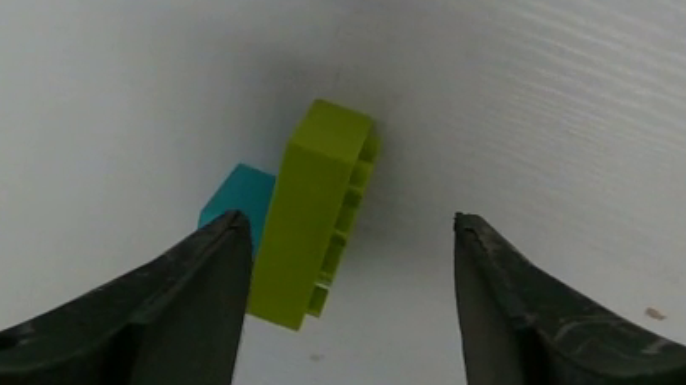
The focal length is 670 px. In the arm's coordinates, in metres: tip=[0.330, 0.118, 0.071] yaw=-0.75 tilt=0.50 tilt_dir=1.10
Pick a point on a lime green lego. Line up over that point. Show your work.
Lime green lego: at (325, 173)
Spot straight below the gripper: (389, 129)
Offset right in the image ≈ -0.014 m
Offset up in the image ≈ -0.002 m
Image right, in the arm's axes = (cos(yaw), sin(yaw)) = (cos(-0.75), sin(-0.75)) = (0.732, -0.682)
Image up, in the arm's axes = (-sin(yaw), cos(yaw)) = (0.682, 0.732)
Move = offset right × image right + offset up × image up = -0.014 × (0.732, -0.682) + (-0.002) × (0.682, 0.732) = (-0.012, 0.008) m
New position = tip + move = (0.330, 0.118) + (-0.012, 0.008) = (0.318, 0.126) m
Distance to move = √((-0.012)² + 0.008²) = 0.014 m
Lined up to begin with (within 0.02 m)? 0.014 < 0.02, so yes
